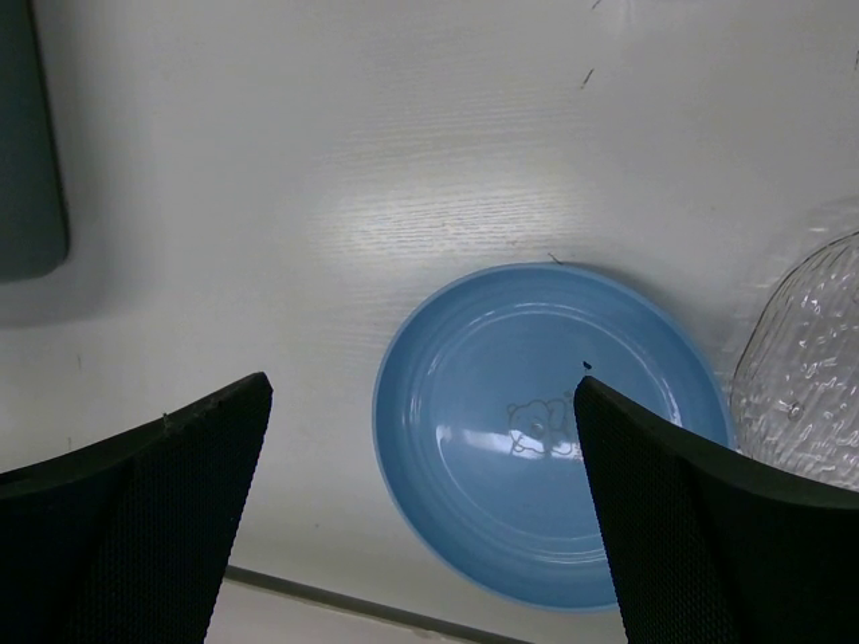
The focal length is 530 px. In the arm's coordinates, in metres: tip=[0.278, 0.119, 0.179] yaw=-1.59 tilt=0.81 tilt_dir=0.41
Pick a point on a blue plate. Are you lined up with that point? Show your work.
Blue plate: at (538, 430)
Where the gripper would land, going straight down: (547, 314)
Offset right in the picture ~ -0.004 m
Offset up in the picture ~ -0.069 m
Picture right, in the arm's axes = (cos(yaw), sin(yaw)) = (cos(-1.59), sin(-1.59)) = (-0.019, -1.000)
Picture up, in the arm's axes = (-sin(yaw), cos(yaw)) = (1.000, -0.019)
Move = offset right * picture right + offset up * picture up = -0.004 * (-0.019, -1.000) + (-0.069) * (1.000, -0.019) = (-0.069, 0.005) m
Goal = tip + move = (0.278, 0.119) + (-0.069, 0.005) = (0.209, 0.124) m
Distance to move = sqrt((-0.069)**2 + 0.005**2) = 0.069 m
Lined up (within 0.02 m)? 0.069 >= 0.02, so no
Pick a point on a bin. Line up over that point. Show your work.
Bin: at (27, 163)
Where the gripper would land, going straight down: (547, 314)
Offset right in the picture ~ -0.402 m
Offset up in the picture ~ 0.100 m
Picture right, in the arm's axes = (cos(yaw), sin(yaw)) = (cos(-1.59), sin(-1.59)) = (-0.019, -1.000)
Picture up, in the arm's axes = (-sin(yaw), cos(yaw)) = (1.000, -0.019)
Move = offset right * picture right + offset up * picture up = -0.402 * (-0.019, -1.000) + 0.100 * (1.000, -0.019) = (0.108, 0.400) m
Goal = tip + move = (0.278, 0.119) + (0.108, 0.400) = (0.386, 0.519) m
Distance to move = sqrt(0.108**2 + 0.400**2) = 0.414 m
Lined up before the move (within 0.02 m)? 0.414 >= 0.02, so no
